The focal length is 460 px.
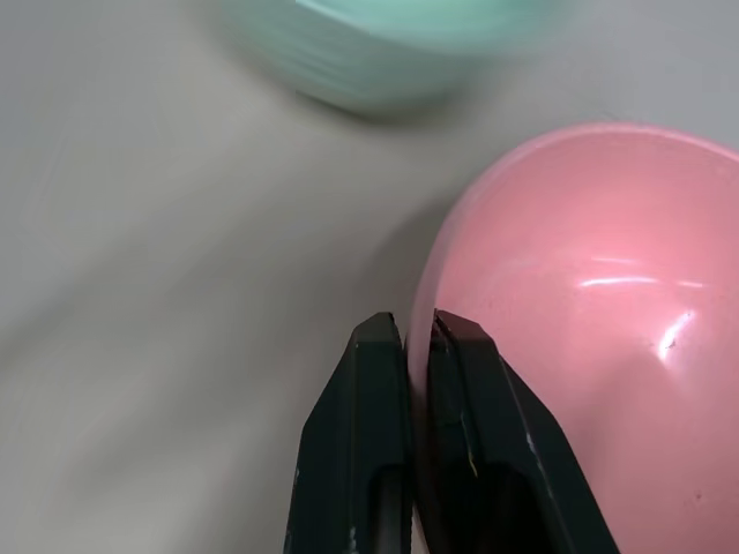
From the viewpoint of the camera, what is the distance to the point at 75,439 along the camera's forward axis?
0.369 ft

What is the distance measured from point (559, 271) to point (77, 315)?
13.7cm

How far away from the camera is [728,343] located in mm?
138

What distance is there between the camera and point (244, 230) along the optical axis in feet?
0.48

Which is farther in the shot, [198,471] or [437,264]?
[198,471]

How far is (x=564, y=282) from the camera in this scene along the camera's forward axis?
0.13 metres

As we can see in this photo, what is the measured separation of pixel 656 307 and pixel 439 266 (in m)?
0.10

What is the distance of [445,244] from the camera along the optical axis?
0.280ft

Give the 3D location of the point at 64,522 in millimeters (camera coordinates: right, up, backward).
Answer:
(-70, -58, -105)

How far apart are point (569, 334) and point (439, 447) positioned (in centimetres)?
8.4

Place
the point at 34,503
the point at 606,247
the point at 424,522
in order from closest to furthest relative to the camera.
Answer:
1. the point at 424,522
2. the point at 34,503
3. the point at 606,247

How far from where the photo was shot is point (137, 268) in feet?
0.44

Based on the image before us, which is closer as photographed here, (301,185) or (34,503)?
(34,503)

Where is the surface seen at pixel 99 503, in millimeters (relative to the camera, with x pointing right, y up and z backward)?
(-63, -55, -108)

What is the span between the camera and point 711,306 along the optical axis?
0.14 m

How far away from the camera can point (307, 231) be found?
0.15m

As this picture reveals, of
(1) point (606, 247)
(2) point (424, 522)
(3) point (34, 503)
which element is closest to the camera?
(2) point (424, 522)

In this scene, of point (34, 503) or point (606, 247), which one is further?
point (606, 247)

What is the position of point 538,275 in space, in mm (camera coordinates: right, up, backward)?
(51, 0, -130)

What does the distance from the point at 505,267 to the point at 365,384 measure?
0.234ft

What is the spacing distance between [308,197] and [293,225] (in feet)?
0.04

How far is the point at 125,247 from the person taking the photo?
135 mm

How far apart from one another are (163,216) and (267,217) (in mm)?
32
